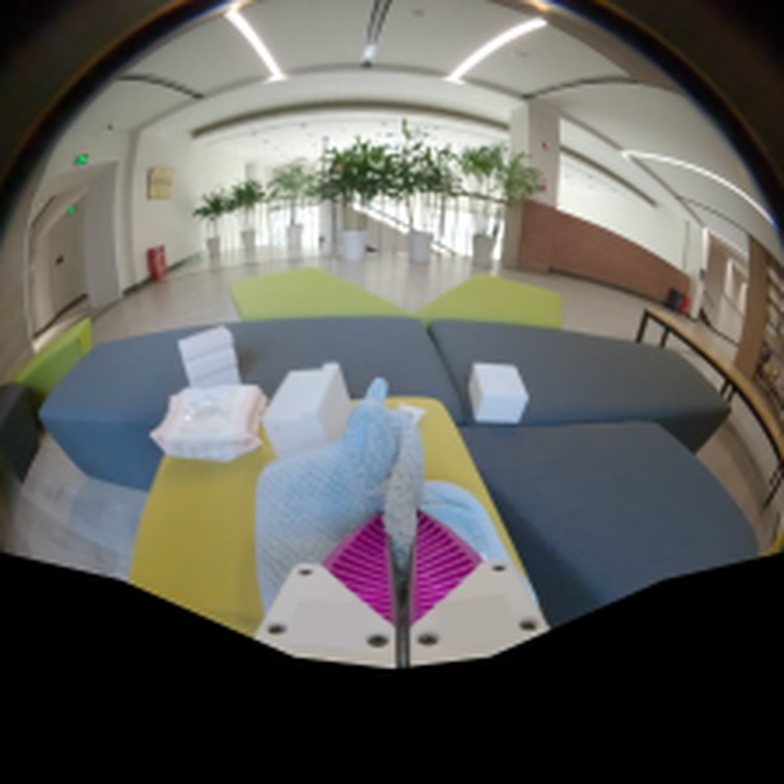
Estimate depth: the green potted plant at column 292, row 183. 457.7 cm
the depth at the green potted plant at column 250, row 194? 454.6 cm
